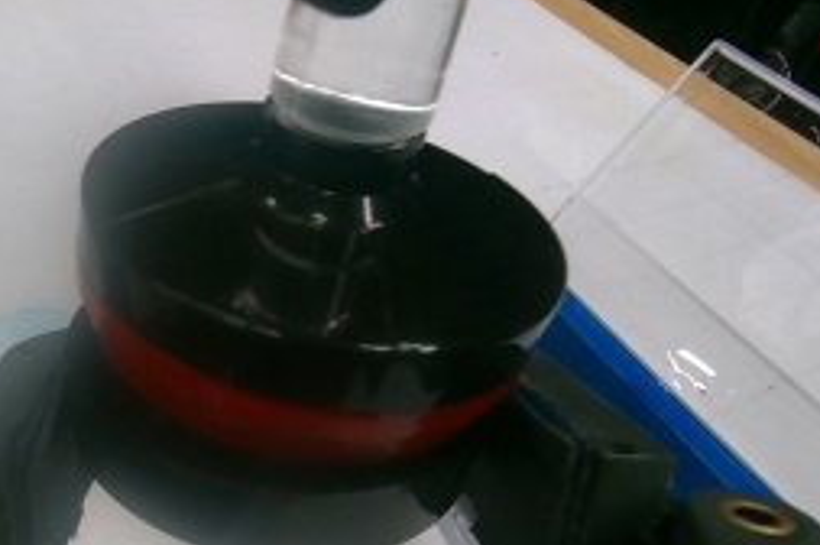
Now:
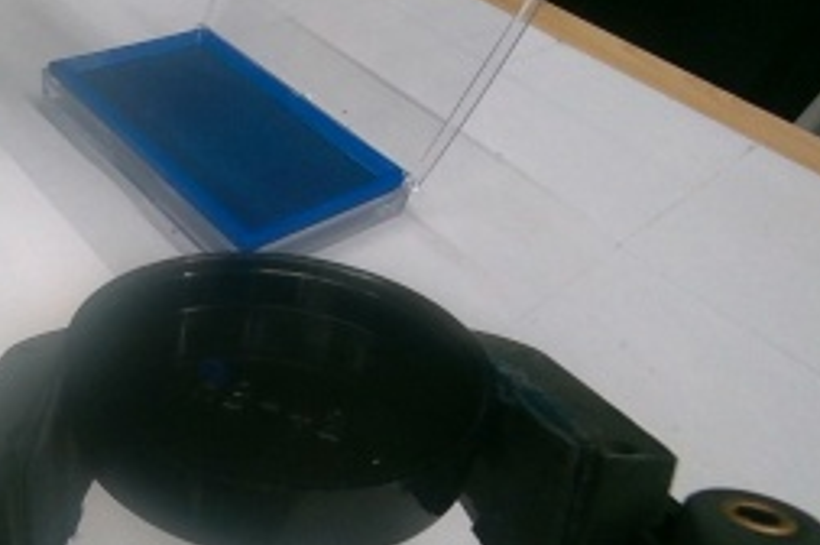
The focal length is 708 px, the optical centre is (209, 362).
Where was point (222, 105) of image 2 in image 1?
hidden
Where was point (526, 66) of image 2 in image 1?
out of view
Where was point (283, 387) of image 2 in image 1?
moved
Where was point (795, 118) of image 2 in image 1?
out of view
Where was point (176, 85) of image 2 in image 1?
hidden
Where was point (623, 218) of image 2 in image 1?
out of view
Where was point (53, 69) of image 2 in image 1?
hidden
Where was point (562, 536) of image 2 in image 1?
on the gripper
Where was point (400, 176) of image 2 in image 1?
out of view
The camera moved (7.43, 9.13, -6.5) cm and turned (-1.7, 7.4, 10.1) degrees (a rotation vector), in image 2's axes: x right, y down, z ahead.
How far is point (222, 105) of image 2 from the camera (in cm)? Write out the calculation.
Match in image 1: hidden, so can't triangulate
Depth ≈ 29.1 cm
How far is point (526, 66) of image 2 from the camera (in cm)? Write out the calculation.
Match in image 1: out of view, so can't triangulate
Depth ≈ 38.5 cm
